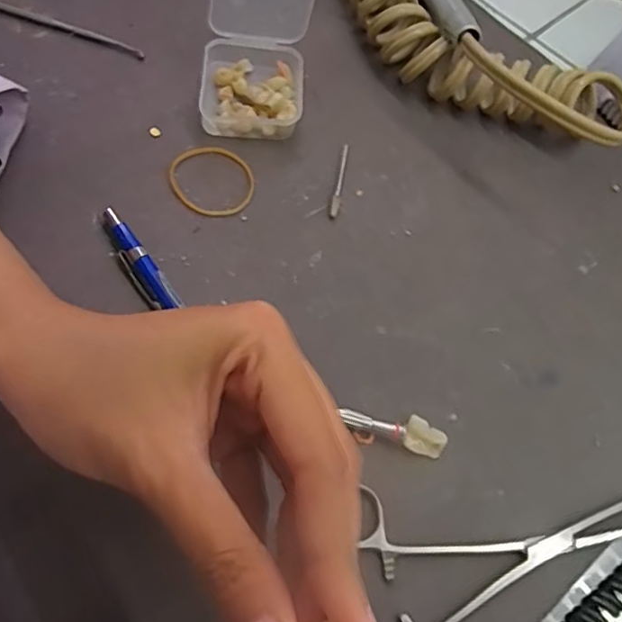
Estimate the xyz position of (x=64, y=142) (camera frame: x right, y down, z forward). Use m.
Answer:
(-0.133, -0.091, 0.279)

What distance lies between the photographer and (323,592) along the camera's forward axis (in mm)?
148

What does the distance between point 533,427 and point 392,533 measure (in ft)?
0.265

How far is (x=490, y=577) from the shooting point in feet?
0.785

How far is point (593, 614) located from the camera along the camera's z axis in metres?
0.239

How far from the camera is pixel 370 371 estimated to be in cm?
26.5

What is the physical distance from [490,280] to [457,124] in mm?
100

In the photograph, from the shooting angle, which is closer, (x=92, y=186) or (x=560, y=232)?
(x=92, y=186)

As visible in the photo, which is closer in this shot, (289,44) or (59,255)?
(59,255)

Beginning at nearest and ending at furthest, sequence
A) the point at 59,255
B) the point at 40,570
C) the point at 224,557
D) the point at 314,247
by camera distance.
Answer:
the point at 224,557
the point at 40,570
the point at 59,255
the point at 314,247

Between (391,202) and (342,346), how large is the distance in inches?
3.36

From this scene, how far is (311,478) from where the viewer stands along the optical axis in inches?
6.00

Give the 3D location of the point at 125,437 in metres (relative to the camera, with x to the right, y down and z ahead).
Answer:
(-0.053, 0.034, 0.157)

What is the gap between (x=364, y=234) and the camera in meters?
0.291

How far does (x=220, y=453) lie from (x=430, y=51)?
0.241 m

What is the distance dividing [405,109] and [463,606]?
0.810ft

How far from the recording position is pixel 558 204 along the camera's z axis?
313 millimetres

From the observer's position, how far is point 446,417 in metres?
0.262

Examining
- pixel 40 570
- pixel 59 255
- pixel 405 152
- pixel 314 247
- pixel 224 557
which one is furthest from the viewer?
pixel 405 152

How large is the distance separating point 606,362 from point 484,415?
6.9 centimetres

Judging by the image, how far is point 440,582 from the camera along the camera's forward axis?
23.7 cm

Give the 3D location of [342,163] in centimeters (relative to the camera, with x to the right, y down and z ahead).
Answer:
(1.6, -8.2, 30.1)
